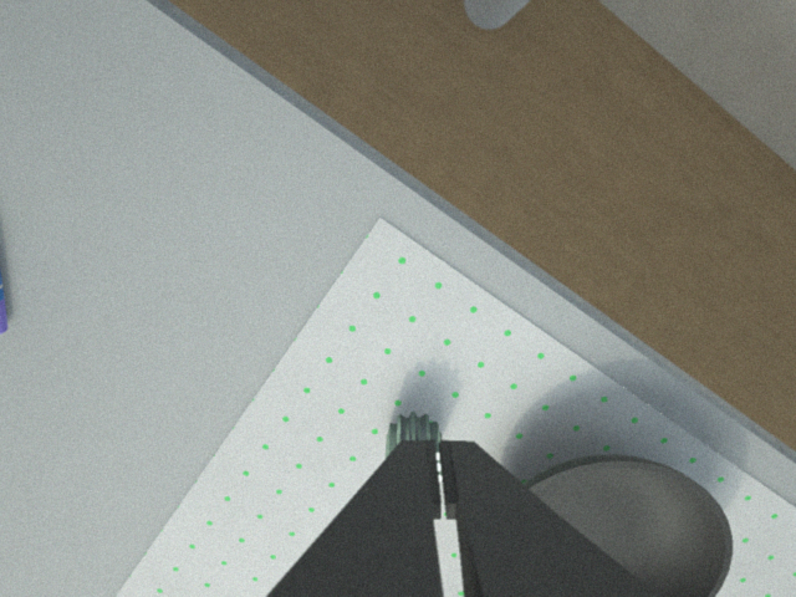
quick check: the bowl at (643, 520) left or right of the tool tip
right

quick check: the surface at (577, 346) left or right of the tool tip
right

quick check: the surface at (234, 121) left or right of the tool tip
left

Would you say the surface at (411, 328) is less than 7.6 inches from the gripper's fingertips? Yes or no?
yes

